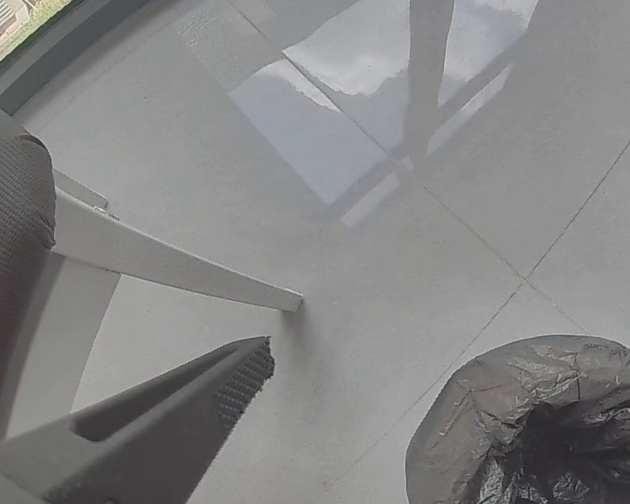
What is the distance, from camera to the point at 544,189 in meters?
0.51

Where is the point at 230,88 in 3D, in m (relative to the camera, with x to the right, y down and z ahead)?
(-0.155, -0.269, 0.649)

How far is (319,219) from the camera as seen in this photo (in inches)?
22.63

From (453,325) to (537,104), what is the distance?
379 mm

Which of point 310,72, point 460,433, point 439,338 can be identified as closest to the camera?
point 460,433

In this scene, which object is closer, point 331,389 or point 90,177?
point 331,389

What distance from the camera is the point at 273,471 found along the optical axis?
0.53 meters

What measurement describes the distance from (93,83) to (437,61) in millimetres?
662

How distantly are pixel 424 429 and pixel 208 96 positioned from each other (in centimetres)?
59.3

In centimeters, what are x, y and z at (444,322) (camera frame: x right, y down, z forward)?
(16.6, 9.8, 51.3)

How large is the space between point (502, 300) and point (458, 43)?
440mm

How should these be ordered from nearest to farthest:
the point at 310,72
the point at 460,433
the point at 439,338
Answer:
the point at 460,433
the point at 439,338
the point at 310,72

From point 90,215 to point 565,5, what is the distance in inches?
32.36

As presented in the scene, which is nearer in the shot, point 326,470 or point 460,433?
point 460,433

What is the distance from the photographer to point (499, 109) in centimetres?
54.7

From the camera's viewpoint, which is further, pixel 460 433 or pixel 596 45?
pixel 596 45

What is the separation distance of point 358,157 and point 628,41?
0.58 metres

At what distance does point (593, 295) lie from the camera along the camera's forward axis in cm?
46.9

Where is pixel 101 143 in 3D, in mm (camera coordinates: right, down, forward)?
(-391, -172, 681)

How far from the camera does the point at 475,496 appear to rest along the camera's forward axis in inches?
10.49

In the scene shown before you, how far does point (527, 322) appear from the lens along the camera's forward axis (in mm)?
487

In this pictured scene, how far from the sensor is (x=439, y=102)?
1.870ft

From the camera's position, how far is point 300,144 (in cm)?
60.3
